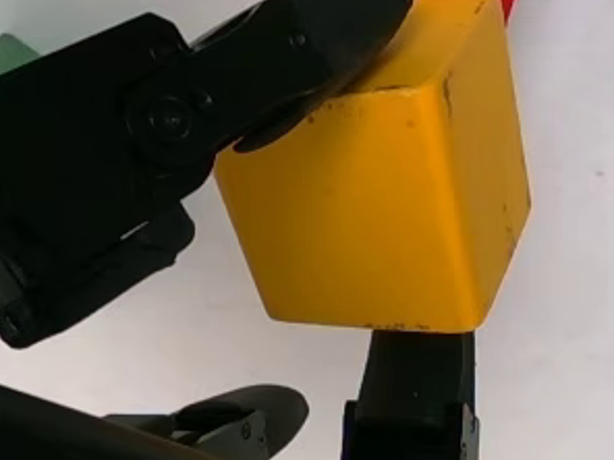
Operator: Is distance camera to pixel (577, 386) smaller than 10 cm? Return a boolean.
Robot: false
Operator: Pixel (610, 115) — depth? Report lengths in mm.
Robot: 283 mm
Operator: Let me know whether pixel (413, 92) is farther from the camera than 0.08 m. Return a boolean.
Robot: true
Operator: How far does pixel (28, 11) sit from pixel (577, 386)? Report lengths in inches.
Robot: 10.5 in
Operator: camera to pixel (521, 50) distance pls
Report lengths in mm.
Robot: 267 mm
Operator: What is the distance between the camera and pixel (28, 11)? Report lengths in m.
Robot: 0.248 m
